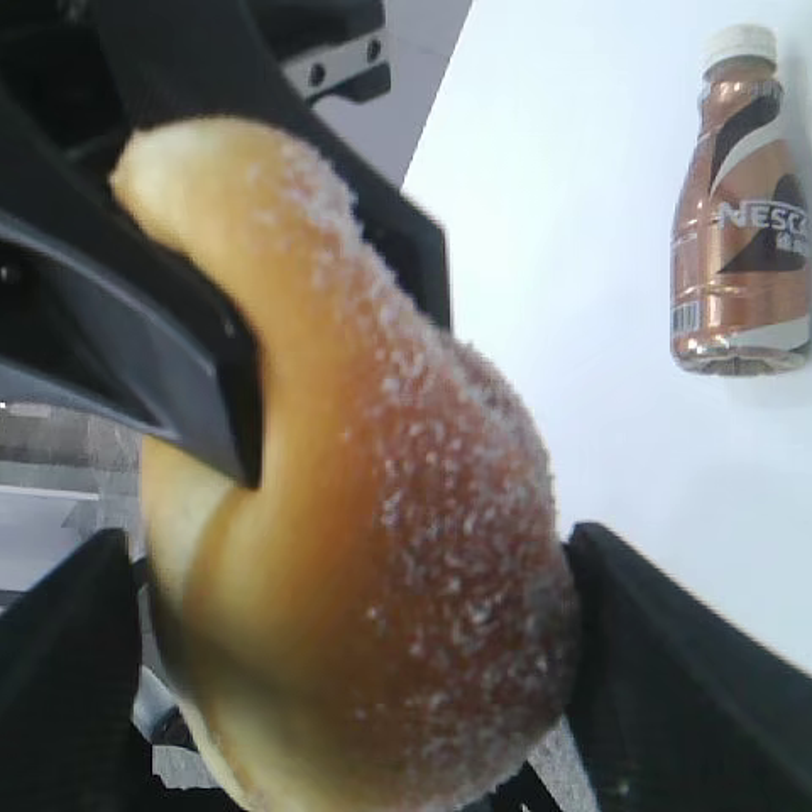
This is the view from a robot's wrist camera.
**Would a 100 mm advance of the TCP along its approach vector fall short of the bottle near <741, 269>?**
yep

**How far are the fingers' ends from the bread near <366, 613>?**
33 mm away.

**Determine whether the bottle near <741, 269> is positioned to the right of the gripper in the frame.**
yep

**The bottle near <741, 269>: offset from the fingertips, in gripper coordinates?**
Move 182 mm to the right, 37 mm down and 251 mm forward.

